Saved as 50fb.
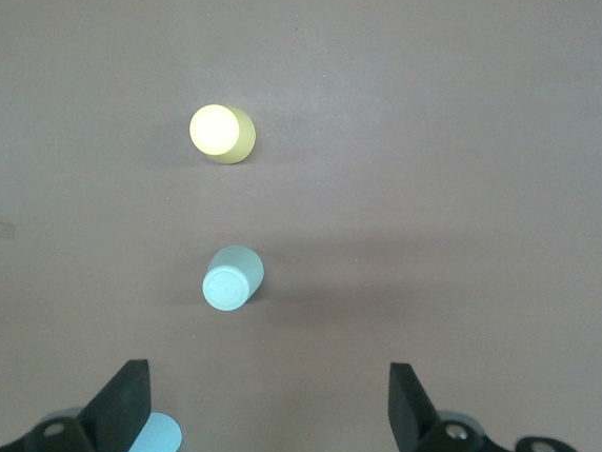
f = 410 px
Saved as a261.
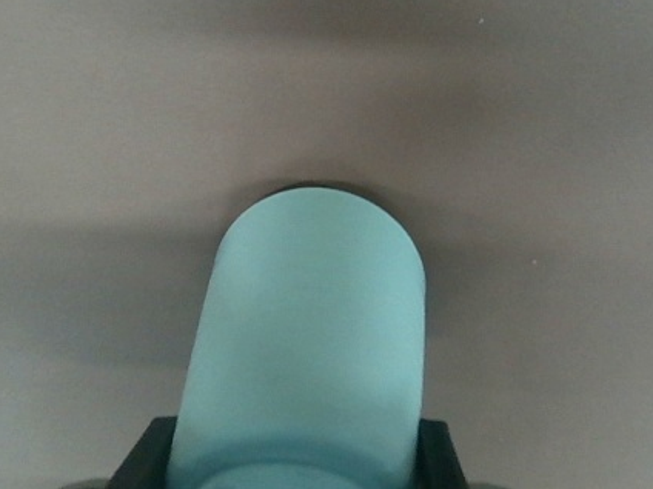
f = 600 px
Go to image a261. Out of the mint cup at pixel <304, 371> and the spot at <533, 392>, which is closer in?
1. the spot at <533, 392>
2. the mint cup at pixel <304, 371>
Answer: 2.
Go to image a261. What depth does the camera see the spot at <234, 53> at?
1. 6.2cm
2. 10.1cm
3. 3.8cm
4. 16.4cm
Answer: 4.
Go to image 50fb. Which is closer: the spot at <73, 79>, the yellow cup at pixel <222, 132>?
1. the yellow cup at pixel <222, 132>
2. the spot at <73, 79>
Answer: 1.
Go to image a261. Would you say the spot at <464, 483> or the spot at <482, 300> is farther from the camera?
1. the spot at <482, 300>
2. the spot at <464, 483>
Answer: 1.
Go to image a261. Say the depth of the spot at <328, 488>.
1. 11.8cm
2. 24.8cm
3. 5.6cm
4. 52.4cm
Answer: 1.
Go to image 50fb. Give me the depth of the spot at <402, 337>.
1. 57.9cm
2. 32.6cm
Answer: 1.
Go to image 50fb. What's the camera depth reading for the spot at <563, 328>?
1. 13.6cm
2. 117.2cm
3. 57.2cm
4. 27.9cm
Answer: 3.
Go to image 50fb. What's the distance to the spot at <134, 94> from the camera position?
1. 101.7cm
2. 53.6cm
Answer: 2.
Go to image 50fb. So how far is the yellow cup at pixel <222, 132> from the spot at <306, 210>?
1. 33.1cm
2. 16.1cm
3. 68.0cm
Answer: 2.
